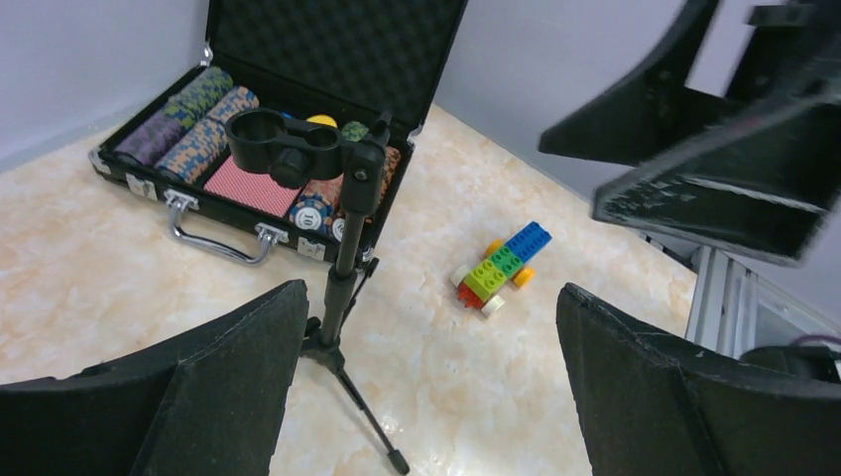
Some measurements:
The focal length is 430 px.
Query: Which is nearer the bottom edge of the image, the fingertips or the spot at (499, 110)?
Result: The fingertips.
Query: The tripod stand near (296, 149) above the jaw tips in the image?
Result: Yes.
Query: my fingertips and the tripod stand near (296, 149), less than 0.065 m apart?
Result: No.
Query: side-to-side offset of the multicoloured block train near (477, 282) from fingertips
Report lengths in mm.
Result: Right 52 mm.
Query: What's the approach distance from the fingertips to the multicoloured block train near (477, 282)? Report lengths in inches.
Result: Approx. 6.9 in.
